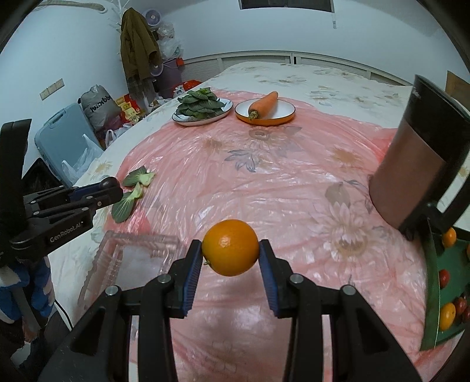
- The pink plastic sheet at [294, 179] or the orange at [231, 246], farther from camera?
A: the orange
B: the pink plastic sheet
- B
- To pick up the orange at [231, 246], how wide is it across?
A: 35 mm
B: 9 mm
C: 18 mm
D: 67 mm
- A
